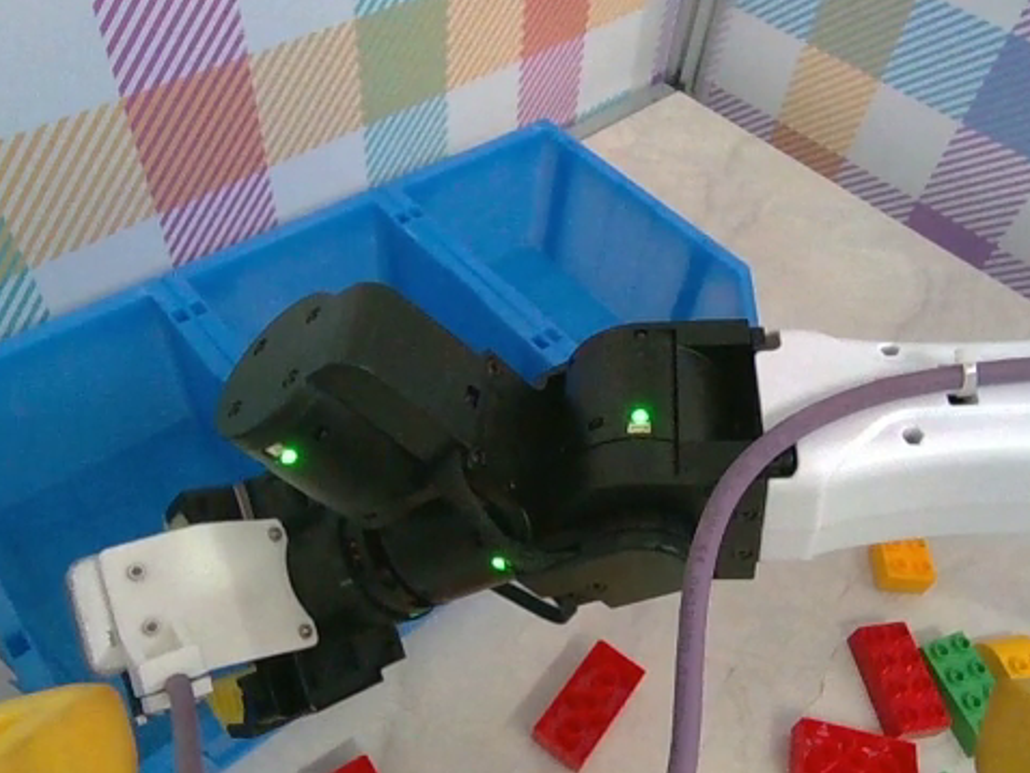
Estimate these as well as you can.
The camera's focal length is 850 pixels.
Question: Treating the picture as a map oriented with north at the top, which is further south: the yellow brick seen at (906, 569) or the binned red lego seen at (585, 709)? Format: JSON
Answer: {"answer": "the binned red lego"}

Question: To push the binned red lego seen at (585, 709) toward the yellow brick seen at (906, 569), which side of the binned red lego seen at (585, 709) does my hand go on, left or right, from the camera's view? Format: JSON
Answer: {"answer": "left"}

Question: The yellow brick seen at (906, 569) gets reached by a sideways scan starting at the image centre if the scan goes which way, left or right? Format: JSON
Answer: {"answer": "right"}

